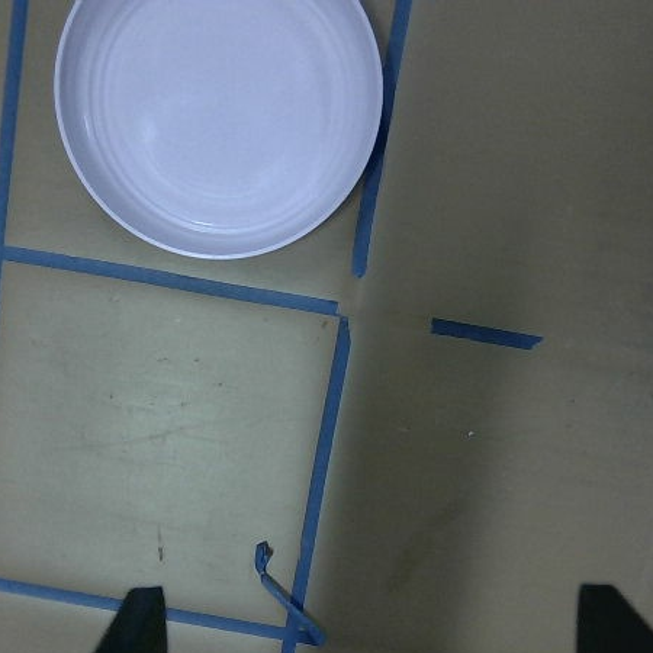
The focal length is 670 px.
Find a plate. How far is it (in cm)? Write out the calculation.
Position in the image: (221, 119)
Edges: (60, 129), (378, 129)
Span in the image = 378 - 60 = 318 px
Actual span ≈ 19.6 cm
Distance = focal length × actual span / span in the image = 670 × 19.6 / 318 = 41.3 cm
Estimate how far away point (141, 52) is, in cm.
42.2
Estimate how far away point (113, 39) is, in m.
0.418
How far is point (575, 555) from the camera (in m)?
0.475
